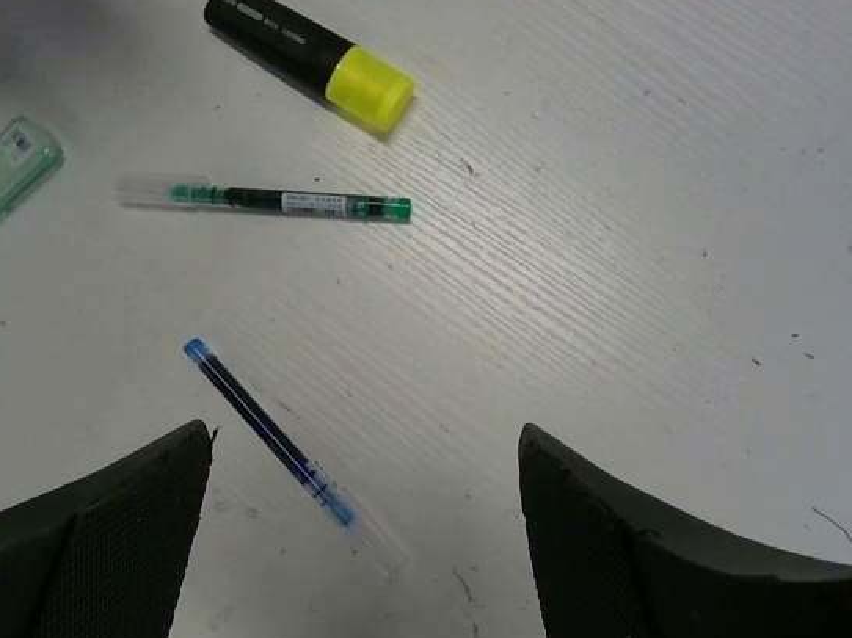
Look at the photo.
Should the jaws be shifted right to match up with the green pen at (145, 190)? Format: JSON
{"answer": false}
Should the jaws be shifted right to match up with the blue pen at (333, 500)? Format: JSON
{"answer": false}
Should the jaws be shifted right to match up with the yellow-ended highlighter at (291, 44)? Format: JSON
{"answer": false}
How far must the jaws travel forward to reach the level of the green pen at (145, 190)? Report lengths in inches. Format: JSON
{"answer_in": 6.8}
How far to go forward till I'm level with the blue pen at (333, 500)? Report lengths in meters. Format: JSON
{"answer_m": 0.048}
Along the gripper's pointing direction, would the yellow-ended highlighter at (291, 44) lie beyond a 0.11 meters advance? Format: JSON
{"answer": true}
